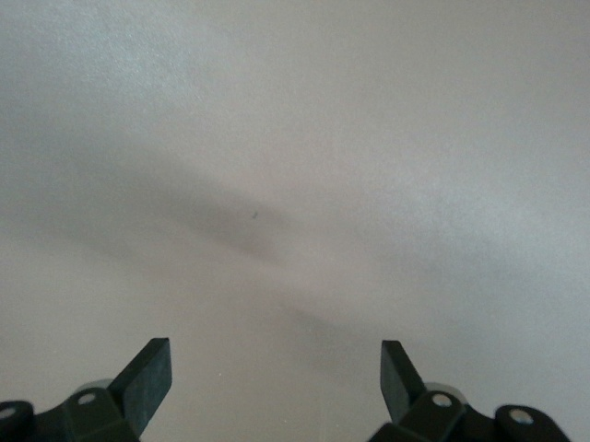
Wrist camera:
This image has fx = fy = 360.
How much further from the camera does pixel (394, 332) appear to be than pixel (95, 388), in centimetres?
14.7
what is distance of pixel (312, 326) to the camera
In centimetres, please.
25.4
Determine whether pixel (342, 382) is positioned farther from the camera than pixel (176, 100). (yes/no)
Yes.
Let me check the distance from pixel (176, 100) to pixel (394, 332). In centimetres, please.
21.4
